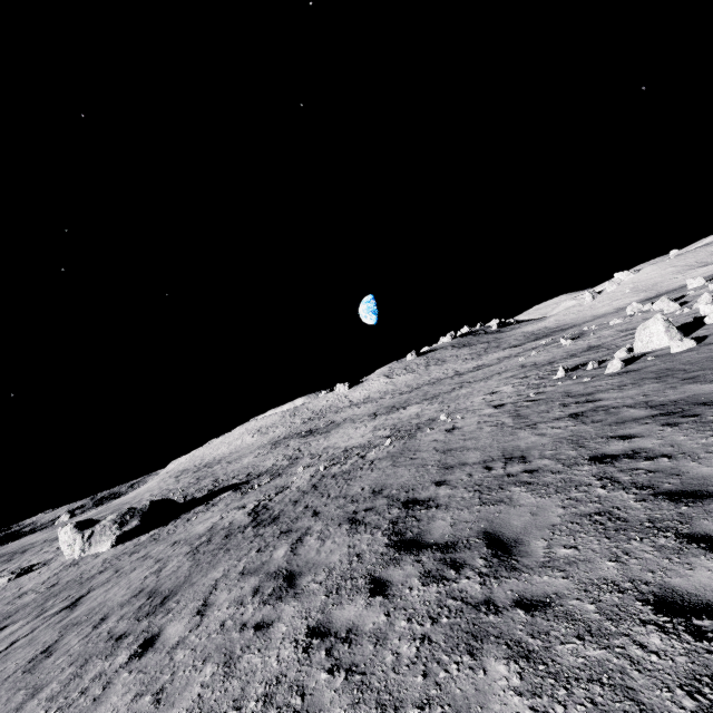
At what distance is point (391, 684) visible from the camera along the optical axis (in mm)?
3533

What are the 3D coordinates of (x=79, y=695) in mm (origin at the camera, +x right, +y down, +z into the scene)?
(-4423, 5419, 5695)

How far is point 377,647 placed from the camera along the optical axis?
4121 millimetres

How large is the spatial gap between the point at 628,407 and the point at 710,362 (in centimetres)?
338

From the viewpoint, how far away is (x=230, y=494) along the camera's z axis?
2658 centimetres

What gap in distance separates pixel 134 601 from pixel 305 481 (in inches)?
343

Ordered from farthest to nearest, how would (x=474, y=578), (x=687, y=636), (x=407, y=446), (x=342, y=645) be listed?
(x=407, y=446) → (x=474, y=578) → (x=342, y=645) → (x=687, y=636)

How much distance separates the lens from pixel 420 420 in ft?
75.0

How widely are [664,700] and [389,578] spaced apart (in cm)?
359

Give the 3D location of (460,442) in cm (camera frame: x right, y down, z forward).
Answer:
(368, 305, 1261)

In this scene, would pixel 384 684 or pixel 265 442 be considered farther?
pixel 265 442

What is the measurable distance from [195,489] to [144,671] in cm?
3556

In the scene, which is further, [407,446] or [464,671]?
[407,446]

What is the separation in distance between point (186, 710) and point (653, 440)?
27.6 feet

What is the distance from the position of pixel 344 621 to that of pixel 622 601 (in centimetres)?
333

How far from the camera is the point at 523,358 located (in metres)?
35.8

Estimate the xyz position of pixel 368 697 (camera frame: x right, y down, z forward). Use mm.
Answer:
(114, 3339, 3486)

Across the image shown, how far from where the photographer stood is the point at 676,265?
224 ft

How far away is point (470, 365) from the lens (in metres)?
56.8

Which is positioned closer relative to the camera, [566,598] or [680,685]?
[680,685]

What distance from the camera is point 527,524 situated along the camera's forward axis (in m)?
5.50

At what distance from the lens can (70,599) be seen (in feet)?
41.3

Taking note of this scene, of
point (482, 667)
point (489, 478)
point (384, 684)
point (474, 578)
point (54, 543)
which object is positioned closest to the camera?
point (482, 667)
